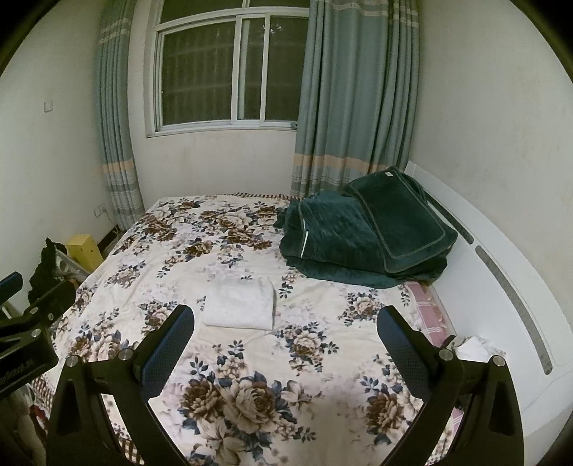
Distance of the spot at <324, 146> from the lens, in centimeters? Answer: Close to 170.1 centimeters.
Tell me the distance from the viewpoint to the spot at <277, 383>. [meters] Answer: I'd estimate 0.634 meters.
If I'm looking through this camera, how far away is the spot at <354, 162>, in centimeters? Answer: Somewhere near 172.9 centimeters.
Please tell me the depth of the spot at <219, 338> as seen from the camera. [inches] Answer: Its depth is about 29.8 inches.
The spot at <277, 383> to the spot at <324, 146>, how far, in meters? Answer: Around 1.707 meters, point to point.
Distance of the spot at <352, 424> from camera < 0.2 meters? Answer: no
